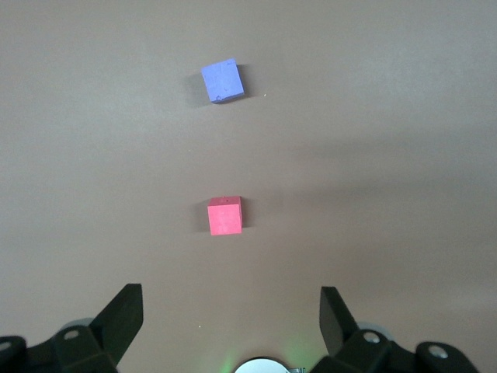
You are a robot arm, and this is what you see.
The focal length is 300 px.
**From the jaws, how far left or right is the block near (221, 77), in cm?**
4.1 cm left

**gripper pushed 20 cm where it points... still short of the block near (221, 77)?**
Yes

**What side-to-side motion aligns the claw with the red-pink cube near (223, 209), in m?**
0.043 m left

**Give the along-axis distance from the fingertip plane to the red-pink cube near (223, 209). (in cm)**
Around 40.9 cm

